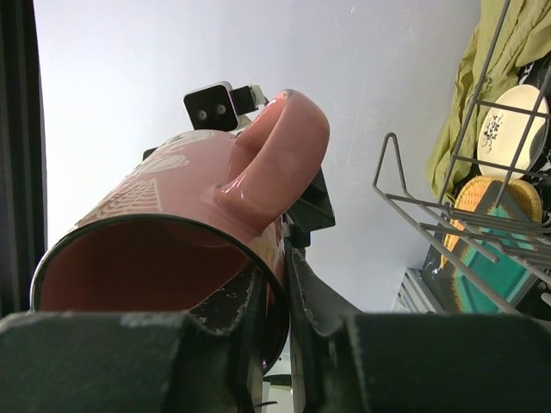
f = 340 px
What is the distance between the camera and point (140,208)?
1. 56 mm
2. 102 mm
2. 102 mm
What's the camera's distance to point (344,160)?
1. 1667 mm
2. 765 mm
2. 765 mm
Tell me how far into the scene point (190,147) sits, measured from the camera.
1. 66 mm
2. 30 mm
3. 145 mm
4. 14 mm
3. 145 mm
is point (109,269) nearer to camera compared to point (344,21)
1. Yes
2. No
1. Yes
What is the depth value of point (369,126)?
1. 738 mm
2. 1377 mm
1. 738 mm
